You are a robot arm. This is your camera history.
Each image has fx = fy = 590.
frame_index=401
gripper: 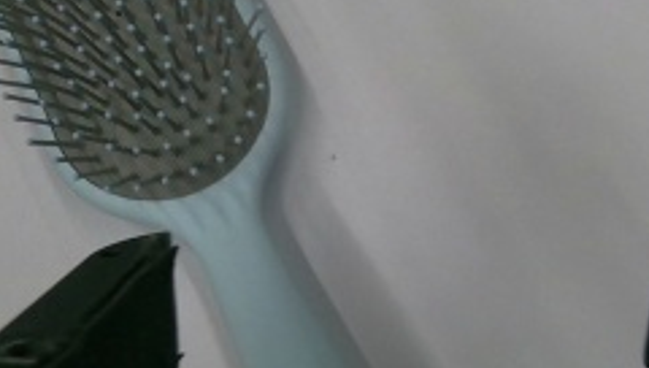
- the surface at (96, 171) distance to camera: 16 cm.
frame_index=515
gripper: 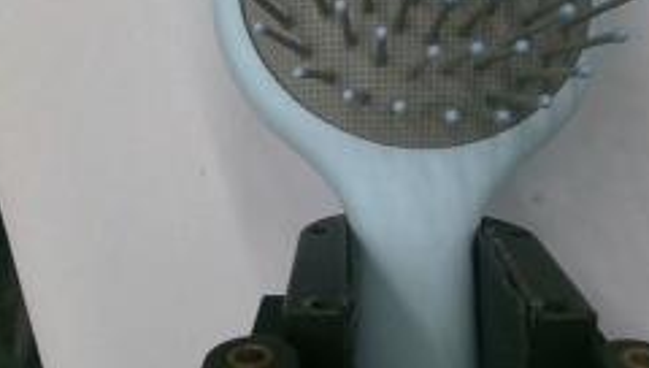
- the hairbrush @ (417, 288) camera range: 8 cm.
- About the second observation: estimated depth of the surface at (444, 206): 9 cm.
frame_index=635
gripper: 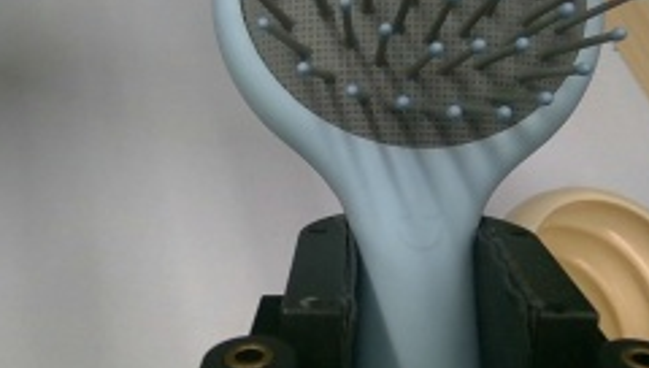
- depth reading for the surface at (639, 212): 26 cm.
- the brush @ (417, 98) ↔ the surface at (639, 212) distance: 22 cm.
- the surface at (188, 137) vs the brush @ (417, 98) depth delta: 29 cm.
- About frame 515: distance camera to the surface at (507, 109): 9 cm.
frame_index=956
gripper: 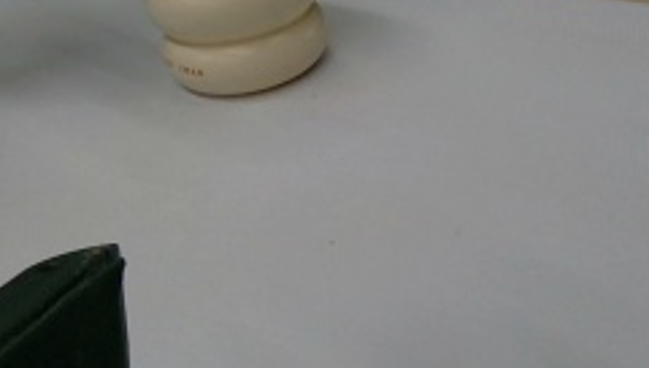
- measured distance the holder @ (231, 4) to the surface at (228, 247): 14 cm.
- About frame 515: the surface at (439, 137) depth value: 9 cm.
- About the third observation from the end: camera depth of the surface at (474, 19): 9 cm.
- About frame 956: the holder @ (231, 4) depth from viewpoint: 32 cm.
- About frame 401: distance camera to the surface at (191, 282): 18 cm.
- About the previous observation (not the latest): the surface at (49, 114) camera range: 37 cm.
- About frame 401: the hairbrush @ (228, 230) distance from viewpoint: 17 cm.
